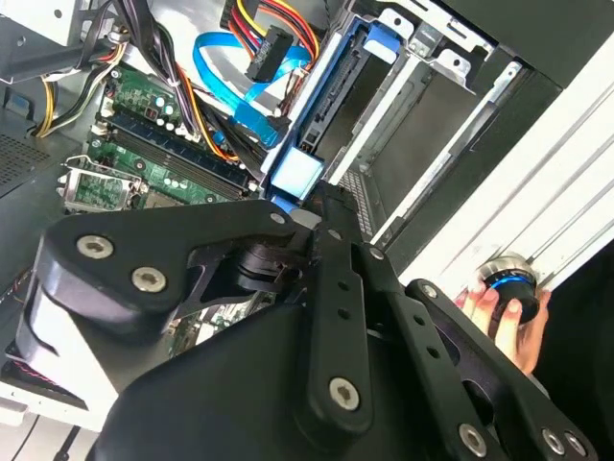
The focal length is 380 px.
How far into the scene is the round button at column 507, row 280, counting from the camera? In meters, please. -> 0.422
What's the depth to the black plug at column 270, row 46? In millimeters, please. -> 162
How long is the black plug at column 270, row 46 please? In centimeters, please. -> 2.6
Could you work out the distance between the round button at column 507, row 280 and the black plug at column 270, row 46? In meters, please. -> 0.380
